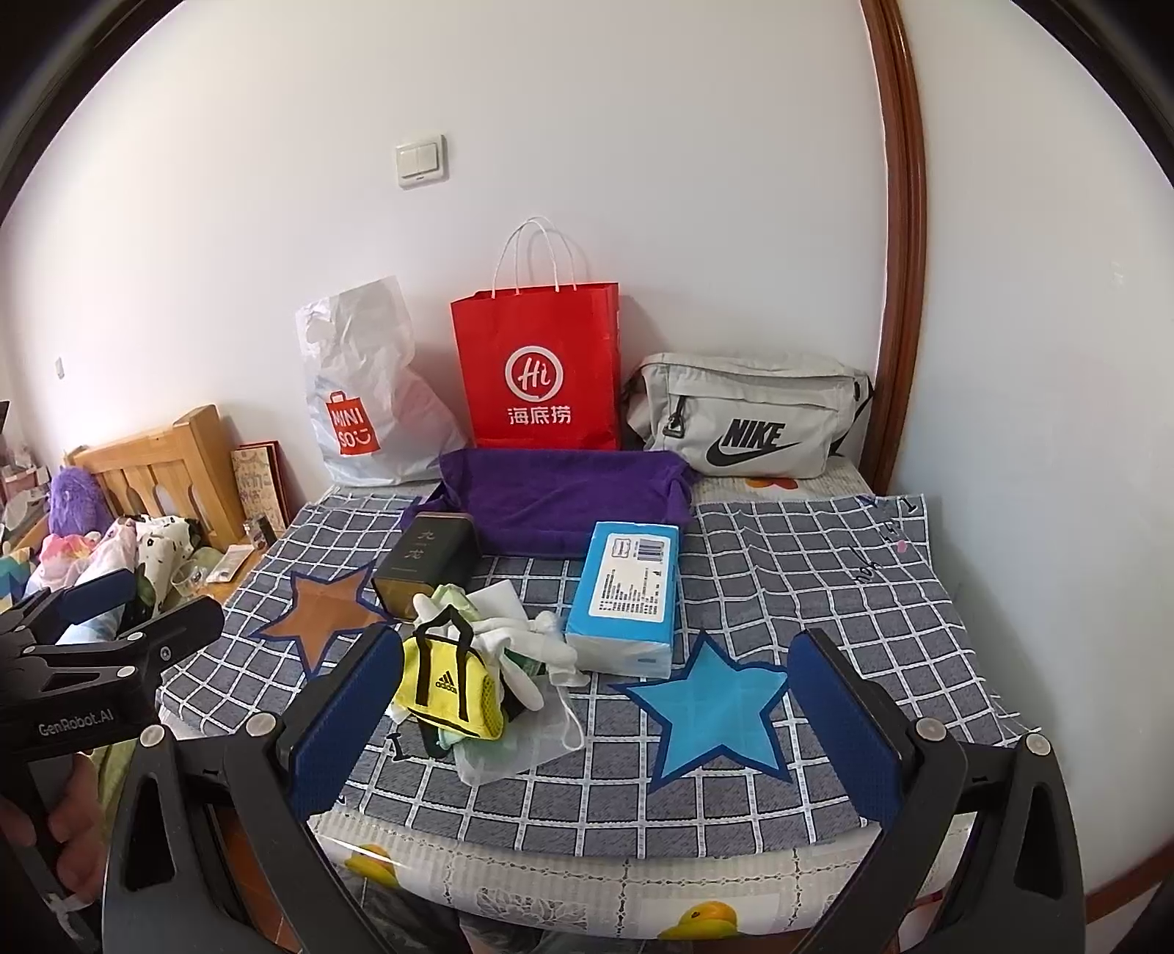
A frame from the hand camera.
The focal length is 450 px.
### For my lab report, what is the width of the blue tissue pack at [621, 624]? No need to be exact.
Around 9 cm.

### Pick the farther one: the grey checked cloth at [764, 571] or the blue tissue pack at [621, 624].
The grey checked cloth.

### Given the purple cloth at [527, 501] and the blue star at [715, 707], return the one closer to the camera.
The blue star.

